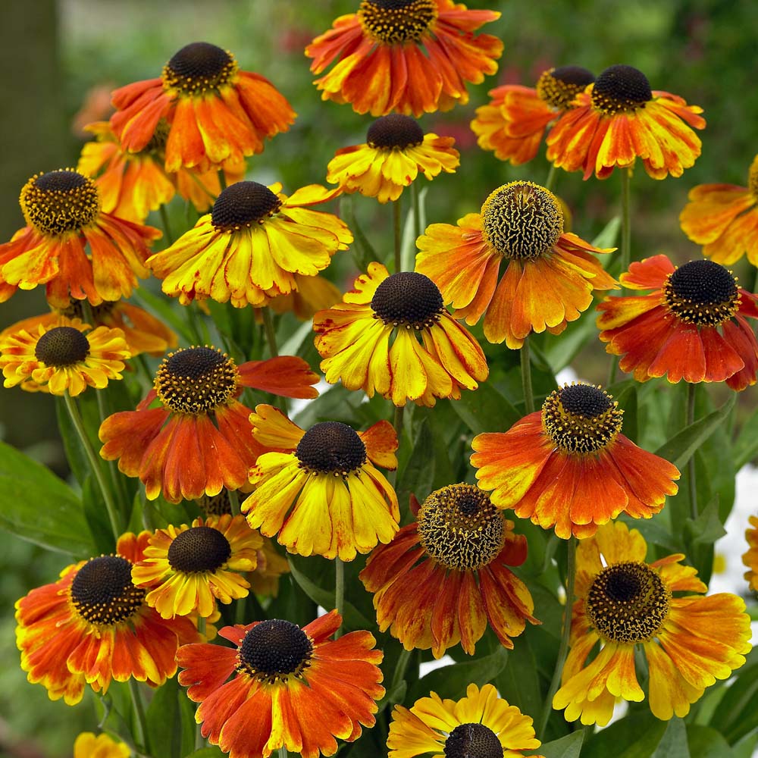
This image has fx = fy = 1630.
**From end to end, how long is the yellow and orange flower at pixel <198, 422>?
A. 1.1cm
B. 5.9cm
C. 1.9cm
D. 3.4cm**
B. 5.9cm

**Teleop here, how wide is the dark disc floret at pixel <274, 651> so I can set the jaws?**
1.9cm.

**What's the orange flower at pixel <572, 465>'s width?
A. 5.2cm
B. 11.4cm
C. 2.4cm**
A. 5.2cm

**Depth estimate for the orange flower at pixel <572, 465>, please.
A. 26.3cm
B. 41.5cm**
B. 41.5cm

